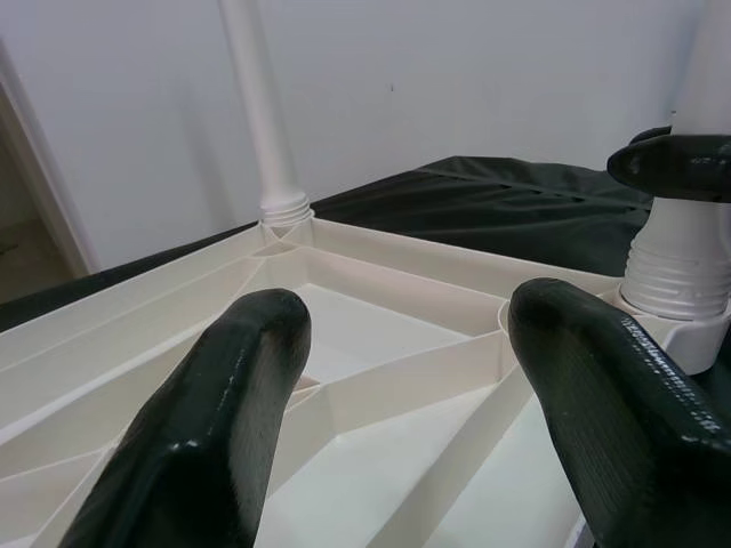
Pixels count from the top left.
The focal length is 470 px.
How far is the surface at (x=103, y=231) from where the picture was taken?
59.0 cm

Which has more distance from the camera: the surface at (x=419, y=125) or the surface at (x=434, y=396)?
the surface at (x=419, y=125)

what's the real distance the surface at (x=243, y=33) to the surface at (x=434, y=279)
26.7 cm

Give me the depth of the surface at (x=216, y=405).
6.0 cm

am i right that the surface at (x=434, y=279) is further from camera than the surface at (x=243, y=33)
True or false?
false

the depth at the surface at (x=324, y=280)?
39.2 cm

